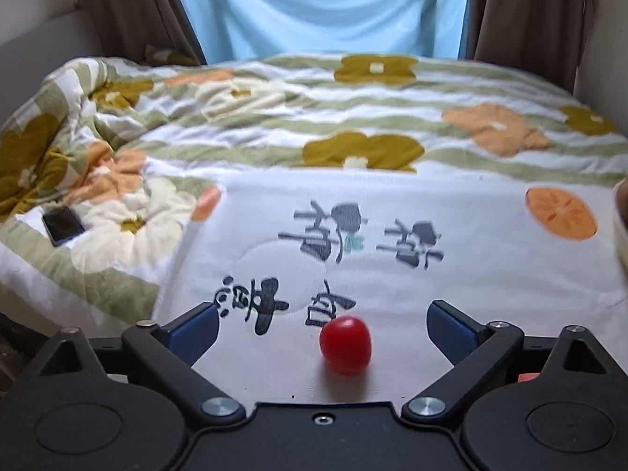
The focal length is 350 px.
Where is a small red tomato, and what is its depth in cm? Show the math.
Position in the image: (345, 345)
Endpoints: (321, 352), (371, 340)
Size in pixels = √((371 − 321)² + (352 − 340)²) = 51 px
Real size ≈ 3.0 cm
Depth = focal length × real size ÷ size in pixels = 350 × 3.0 ÷ 51 = 20.6 cm
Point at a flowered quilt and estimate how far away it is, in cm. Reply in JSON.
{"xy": [330, 111], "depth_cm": 88.1}
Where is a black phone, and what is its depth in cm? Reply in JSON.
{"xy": [63, 225], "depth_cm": 59.4}
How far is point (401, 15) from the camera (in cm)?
131.1
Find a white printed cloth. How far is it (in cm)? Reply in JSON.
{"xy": [471, 277], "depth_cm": 24.7}
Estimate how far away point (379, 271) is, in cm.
25.6
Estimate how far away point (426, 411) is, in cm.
6.0
